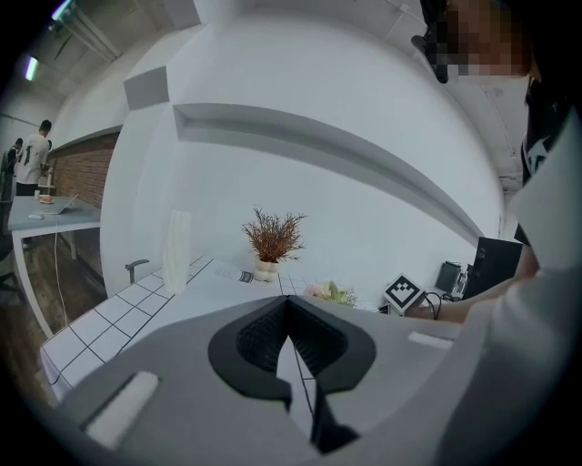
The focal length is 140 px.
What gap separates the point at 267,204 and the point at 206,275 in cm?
43.9

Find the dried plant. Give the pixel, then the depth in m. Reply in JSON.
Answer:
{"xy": [273, 239], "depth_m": 0.482}

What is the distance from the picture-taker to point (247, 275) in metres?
0.519

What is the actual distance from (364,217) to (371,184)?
0.686 feet

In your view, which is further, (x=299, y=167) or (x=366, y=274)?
(x=366, y=274)

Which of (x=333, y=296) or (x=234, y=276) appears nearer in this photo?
(x=333, y=296)

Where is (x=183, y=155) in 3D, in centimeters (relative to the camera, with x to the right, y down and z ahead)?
(-62.2, -44.8, 62.2)

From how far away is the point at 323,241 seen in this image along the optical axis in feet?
2.453

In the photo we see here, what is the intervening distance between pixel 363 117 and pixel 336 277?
35.37 inches

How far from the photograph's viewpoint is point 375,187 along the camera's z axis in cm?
74.3

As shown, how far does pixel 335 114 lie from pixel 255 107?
0.377 meters

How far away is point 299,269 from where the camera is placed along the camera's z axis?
0.752 metres

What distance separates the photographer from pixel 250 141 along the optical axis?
652 millimetres

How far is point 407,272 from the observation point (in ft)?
2.775

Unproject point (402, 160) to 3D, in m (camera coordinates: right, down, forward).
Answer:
(0.624, -0.394, 0.582)

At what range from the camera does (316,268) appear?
0.761 m

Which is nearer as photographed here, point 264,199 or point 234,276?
point 234,276

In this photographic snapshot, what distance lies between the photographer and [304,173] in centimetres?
69.7
